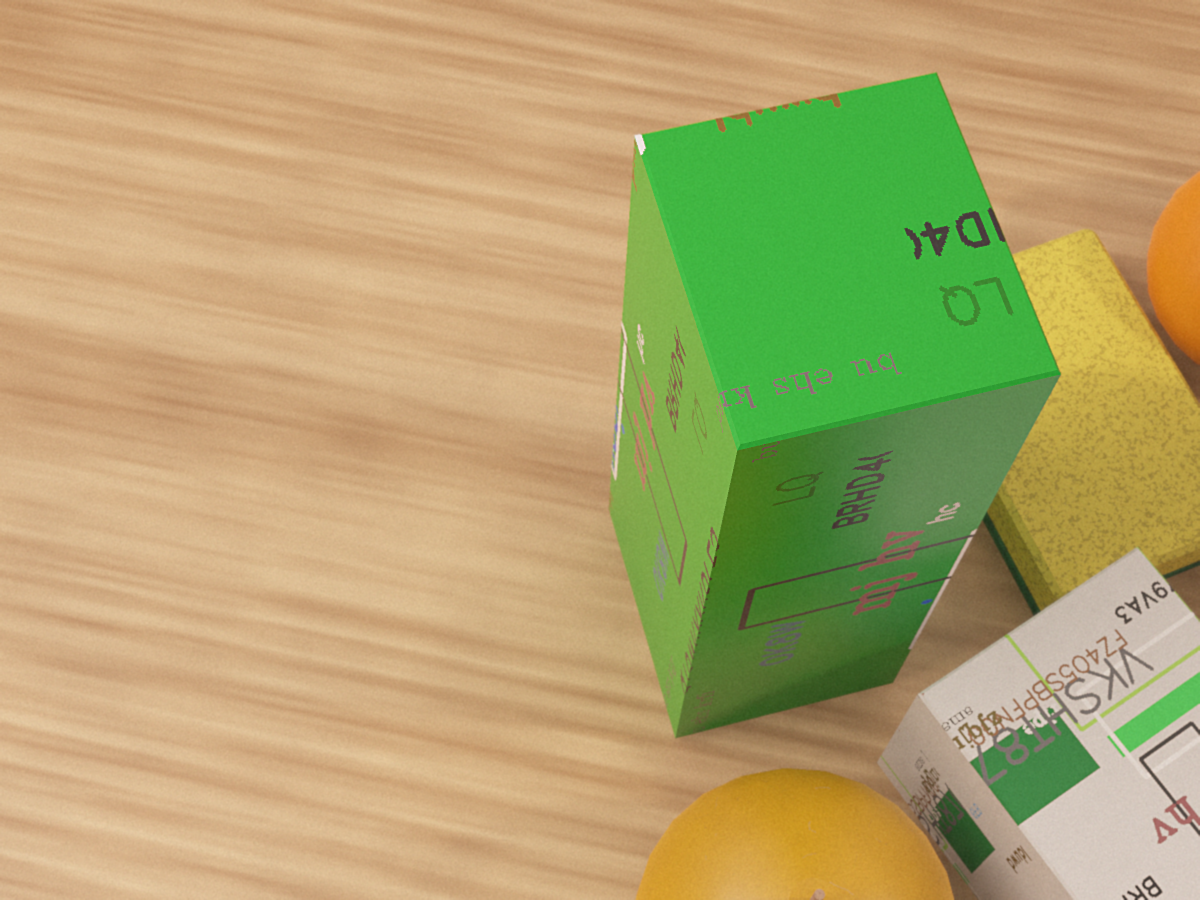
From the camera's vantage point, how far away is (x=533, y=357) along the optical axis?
23.32 inches

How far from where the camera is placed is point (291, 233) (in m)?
0.609

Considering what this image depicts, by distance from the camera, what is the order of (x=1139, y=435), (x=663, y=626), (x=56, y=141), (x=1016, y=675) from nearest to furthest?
(x=1016, y=675), (x=663, y=626), (x=1139, y=435), (x=56, y=141)

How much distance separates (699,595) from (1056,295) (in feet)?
0.652

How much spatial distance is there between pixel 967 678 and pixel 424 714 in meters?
0.160

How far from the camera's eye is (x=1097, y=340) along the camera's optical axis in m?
0.572

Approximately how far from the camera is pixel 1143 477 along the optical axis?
1.813ft

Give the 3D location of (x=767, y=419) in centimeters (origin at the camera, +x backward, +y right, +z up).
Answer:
(-36.1, 3.2, 0.6)

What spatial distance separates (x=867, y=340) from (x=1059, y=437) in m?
0.208

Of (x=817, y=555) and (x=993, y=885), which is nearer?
(x=817, y=555)

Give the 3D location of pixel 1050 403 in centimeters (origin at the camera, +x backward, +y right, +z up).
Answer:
(-56.2, 13.6, 1.4)

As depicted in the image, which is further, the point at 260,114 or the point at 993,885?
the point at 260,114

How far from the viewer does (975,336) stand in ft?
1.212

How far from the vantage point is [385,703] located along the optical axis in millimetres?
544

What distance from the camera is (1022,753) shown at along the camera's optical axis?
18.59 inches

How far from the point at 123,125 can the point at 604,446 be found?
0.199 m

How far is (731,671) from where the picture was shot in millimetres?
494
